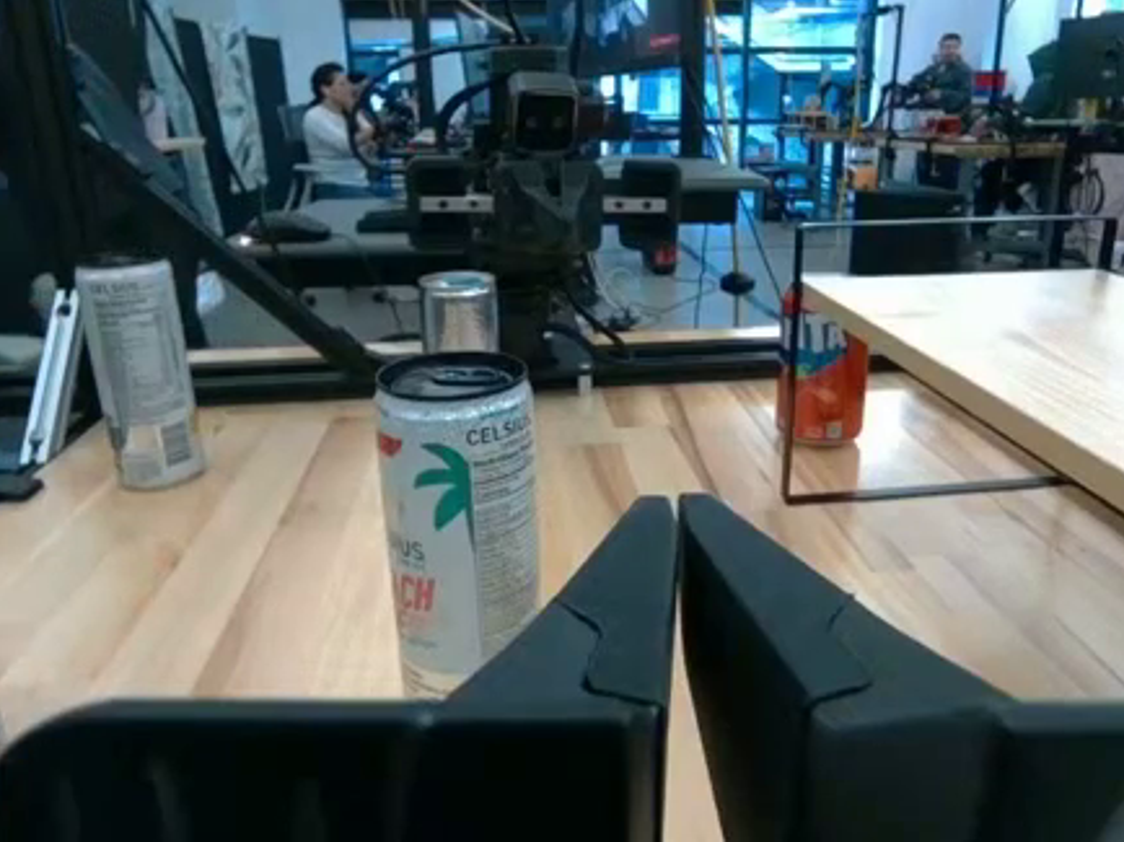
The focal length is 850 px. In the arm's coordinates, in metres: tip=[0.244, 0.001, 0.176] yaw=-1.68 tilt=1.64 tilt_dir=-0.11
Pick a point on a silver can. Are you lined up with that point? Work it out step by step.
Silver can: pixel (457, 397)
Going straight down, the gripper lands: below the image
Error right in the image ≈ -0.061 m
Error up in the image ≈ 0.170 m
Image right, in the arm's axes = (cos(yaw), sin(yaw)) = (cos(-1.68), sin(-1.68)) = (-0.109, -0.994)
Image up, in the arm's axes = (-sin(yaw), cos(yaw)) = (0.994, -0.109)
Move = error right × image right + error up × image up = -0.061 × (-0.109, -0.994) + 0.170 × (0.994, -0.109) = (0.176, 0.042) m
Goal = tip + move = (0.244, 0.001) + (0.176, 0.042) = (0.420, 0.043) m
Length of the move = √(0.176² + 0.042²) = 0.181 m
Lined up (within 0.02 m)? 0.181 ≥ 0.02, so no
